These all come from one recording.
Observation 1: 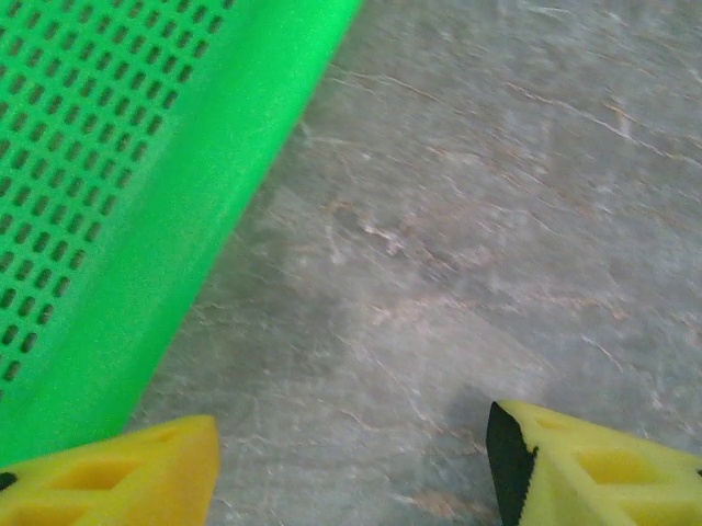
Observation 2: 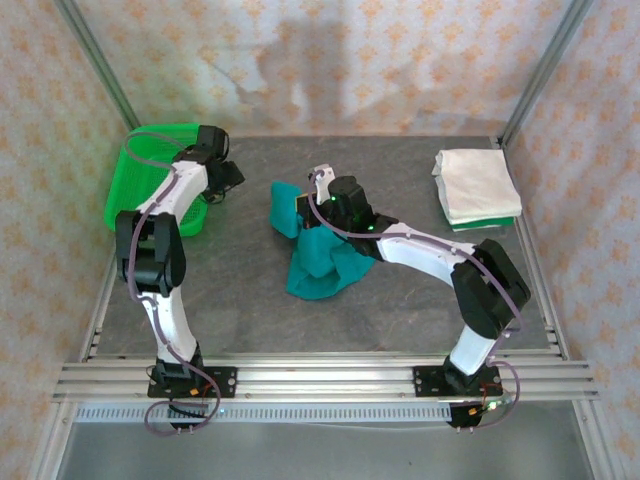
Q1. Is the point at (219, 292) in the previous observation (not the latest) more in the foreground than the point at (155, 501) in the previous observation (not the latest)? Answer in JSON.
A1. {"value": false}

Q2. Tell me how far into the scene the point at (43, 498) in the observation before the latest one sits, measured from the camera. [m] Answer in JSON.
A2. {"value_m": 0.061}

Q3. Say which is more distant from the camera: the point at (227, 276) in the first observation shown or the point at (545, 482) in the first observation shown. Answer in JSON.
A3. {"value": "point at (227, 276) in the first observation shown"}

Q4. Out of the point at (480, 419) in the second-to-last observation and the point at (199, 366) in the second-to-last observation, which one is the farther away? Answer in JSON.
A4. {"value": "point at (480, 419) in the second-to-last observation"}

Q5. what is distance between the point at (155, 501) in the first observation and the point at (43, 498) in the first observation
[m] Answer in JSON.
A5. {"value_m": 0.015}

